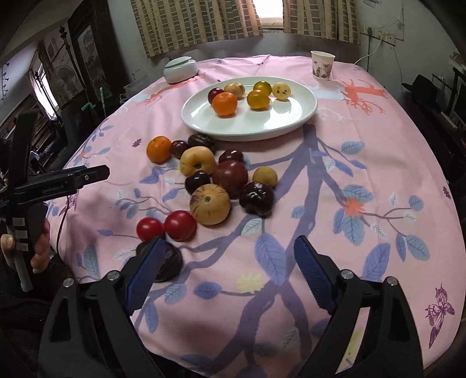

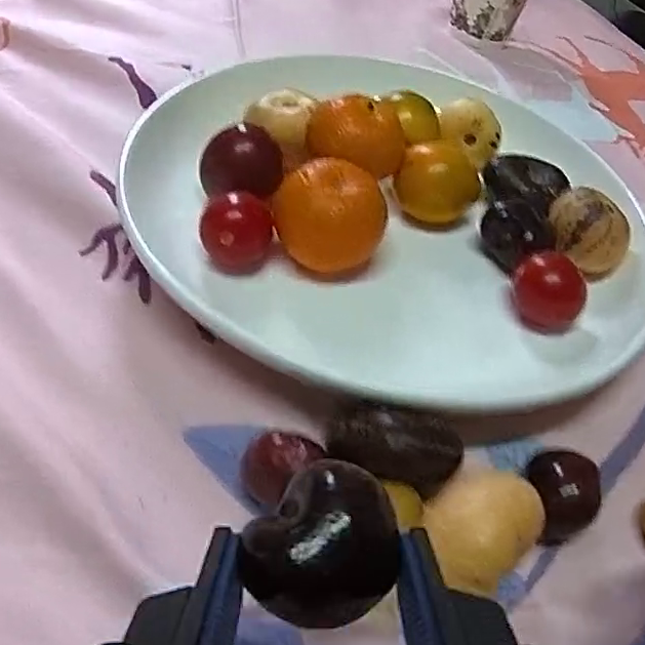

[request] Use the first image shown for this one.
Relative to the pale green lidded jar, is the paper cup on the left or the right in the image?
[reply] Right
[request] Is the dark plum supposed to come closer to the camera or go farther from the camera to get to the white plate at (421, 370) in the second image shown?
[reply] Farther
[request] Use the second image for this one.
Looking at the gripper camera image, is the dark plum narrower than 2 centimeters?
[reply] Nope
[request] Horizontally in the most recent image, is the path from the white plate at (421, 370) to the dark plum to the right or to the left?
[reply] Left
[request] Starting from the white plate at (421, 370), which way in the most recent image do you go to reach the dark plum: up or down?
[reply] Down
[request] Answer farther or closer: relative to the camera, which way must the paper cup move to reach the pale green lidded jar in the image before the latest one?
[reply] Farther
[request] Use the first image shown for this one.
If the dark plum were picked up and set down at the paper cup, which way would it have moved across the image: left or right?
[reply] Right
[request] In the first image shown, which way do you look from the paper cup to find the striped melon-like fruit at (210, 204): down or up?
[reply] Down
